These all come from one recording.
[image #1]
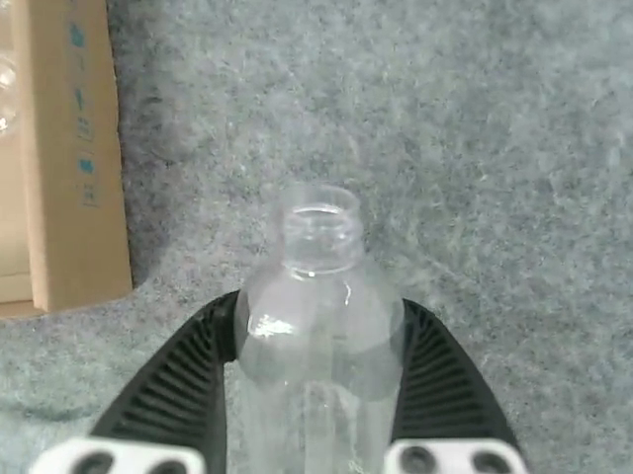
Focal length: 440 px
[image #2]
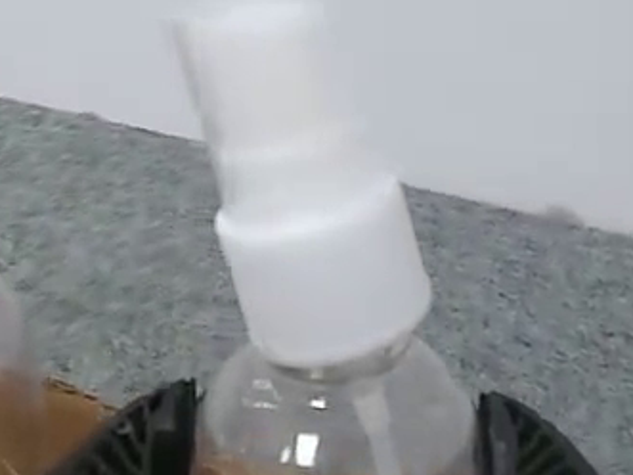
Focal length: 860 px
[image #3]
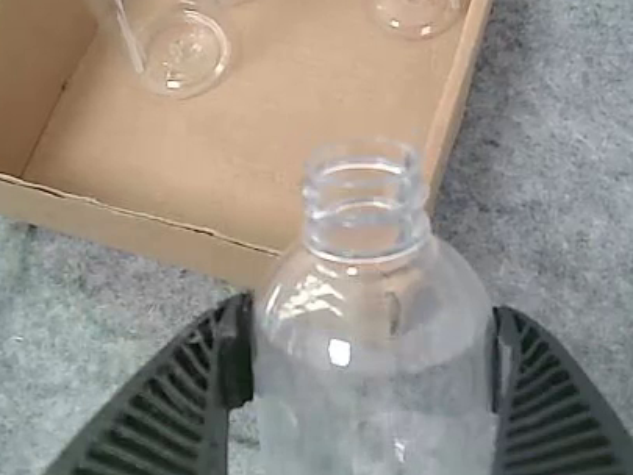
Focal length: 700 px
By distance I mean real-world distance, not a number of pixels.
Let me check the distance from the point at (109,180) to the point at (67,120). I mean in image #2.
Somewhere around 0.051 m.

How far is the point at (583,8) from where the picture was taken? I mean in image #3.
About 0.276 m.

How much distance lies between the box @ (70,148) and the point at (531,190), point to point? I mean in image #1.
Roughly 0.175 m in a straight line.

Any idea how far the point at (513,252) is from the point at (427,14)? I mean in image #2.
Around 0.090 m.

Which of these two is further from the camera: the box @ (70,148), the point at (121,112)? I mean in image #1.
That would be the point at (121,112).

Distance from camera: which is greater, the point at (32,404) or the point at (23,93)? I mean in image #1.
Farther: the point at (32,404)

